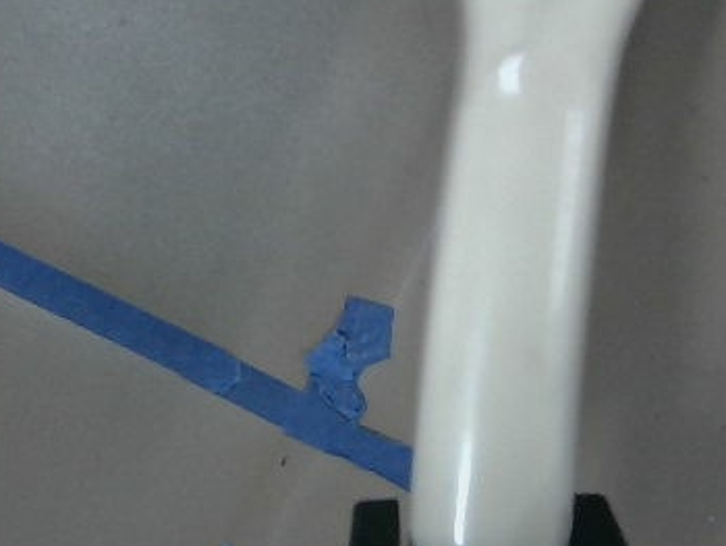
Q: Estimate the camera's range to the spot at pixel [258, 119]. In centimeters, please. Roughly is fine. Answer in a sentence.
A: In this image, the depth of the spot at pixel [258, 119] is roughly 21 centimeters.
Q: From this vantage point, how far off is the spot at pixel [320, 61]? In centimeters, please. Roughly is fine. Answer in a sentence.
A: Seen from the camera, the spot at pixel [320, 61] lies at a depth of 20 centimeters.
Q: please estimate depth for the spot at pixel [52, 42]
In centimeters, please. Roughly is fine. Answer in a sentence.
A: The spot at pixel [52, 42] is at a depth of 21 centimeters.
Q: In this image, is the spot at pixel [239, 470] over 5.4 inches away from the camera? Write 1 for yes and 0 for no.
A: 1
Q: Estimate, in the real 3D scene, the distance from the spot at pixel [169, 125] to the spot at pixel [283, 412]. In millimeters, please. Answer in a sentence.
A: The direct distance between the spot at pixel [169, 125] and the spot at pixel [283, 412] works out to 68 millimeters.
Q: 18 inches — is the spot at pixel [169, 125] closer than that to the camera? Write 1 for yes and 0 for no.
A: 1
